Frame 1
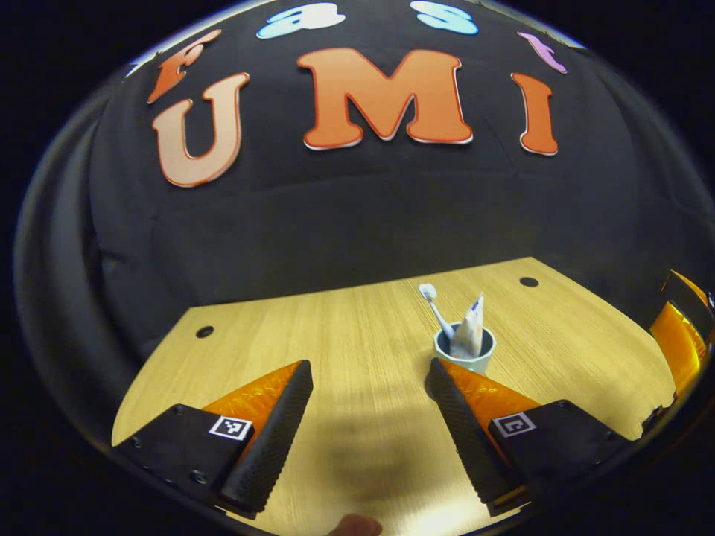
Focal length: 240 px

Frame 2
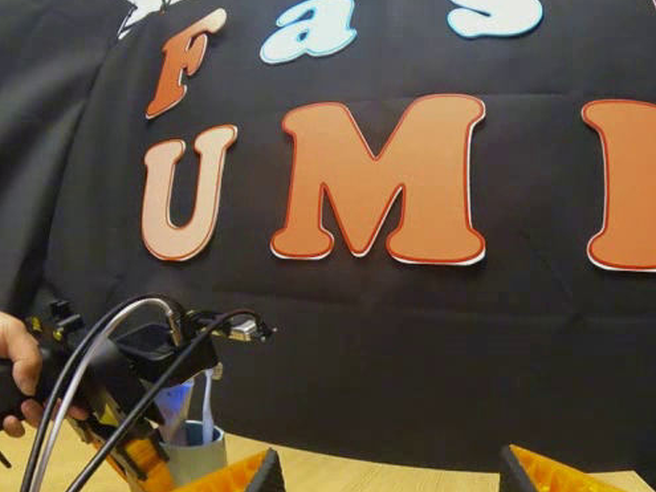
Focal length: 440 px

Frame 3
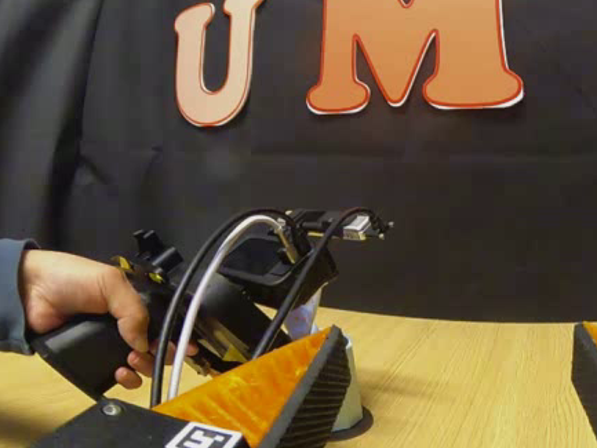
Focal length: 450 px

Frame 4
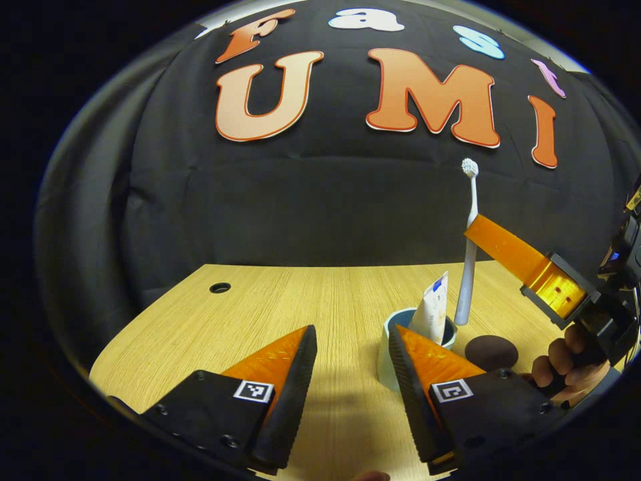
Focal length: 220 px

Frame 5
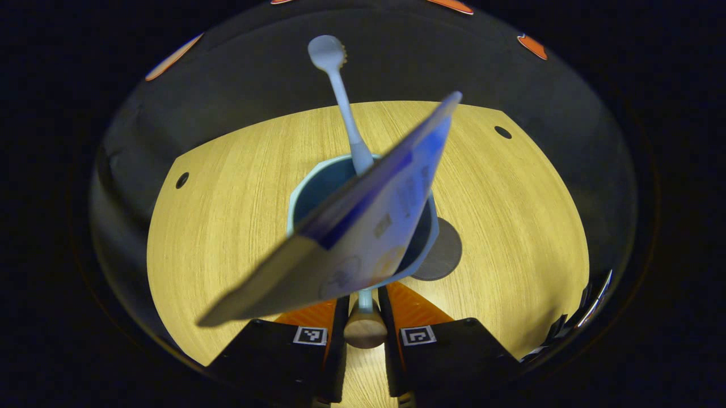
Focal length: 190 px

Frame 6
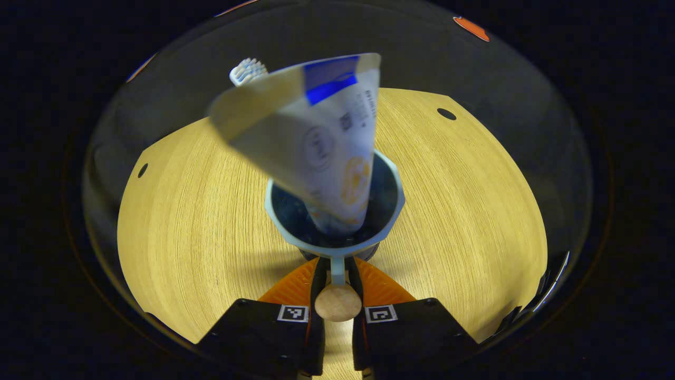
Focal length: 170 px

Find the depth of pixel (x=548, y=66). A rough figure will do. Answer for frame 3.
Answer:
46 centimeters
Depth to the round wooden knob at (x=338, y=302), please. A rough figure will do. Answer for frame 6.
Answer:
7 centimeters
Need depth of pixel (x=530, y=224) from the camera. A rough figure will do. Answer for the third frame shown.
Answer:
54 centimeters
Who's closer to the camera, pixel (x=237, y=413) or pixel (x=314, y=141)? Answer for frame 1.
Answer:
pixel (x=237, y=413)
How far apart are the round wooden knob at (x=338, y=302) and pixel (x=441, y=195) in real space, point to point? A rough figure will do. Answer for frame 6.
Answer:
29 centimeters
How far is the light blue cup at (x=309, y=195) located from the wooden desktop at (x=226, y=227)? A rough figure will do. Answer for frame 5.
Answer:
31 centimeters
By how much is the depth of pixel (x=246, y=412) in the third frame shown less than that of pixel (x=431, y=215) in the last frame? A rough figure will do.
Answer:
15 centimeters
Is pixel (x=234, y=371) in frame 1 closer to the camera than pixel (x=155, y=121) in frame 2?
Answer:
yep
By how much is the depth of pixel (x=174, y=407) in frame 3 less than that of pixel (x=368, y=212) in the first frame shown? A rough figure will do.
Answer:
49 centimeters
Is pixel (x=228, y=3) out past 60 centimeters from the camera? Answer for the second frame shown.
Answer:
yep
